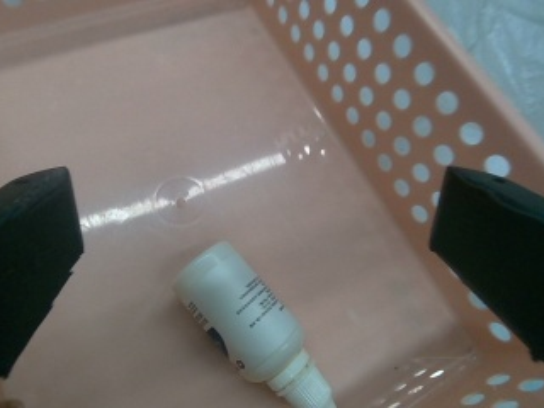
Q: Tell me the distance between the camera and the surface at (x=398, y=192). Tell me briefly.
A: It's roughly 7.4 in from the lens.
Q: How far is the surface at (x=237, y=157) from where the picture was taken? Tell me briefly.
A: Its depth is about 7.8 in.
Q: Is the surface at (x=369, y=68) at less than 4 in from the camera?
A: no
Q: In terms of distance from the camera, by what margin does the surface at (x=209, y=225) exceed the surface at (x=51, y=340)? Tell me briefly.
A: 1.3 in behind.
Q: Is the surface at (x=422, y=155) located more distant from the camera compared to the surface at (x=454, y=101)?
A: yes
